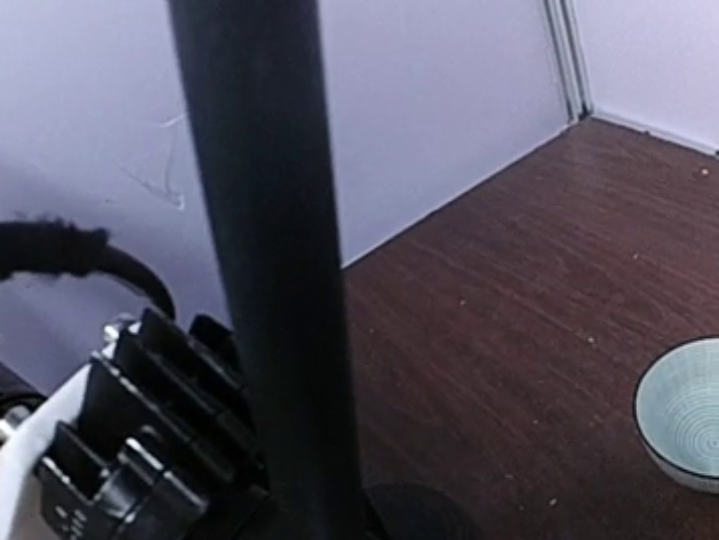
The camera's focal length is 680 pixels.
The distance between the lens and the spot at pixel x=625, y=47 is 73.9 cm.
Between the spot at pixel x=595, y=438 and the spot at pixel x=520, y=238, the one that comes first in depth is the spot at pixel x=595, y=438.
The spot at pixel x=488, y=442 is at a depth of 47.9 cm.
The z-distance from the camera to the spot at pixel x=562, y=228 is 65.3 cm.
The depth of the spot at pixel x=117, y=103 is 60.5 cm.
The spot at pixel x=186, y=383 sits 8.5 cm from the camera.
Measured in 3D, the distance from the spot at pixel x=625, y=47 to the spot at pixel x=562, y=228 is 26.5 cm.
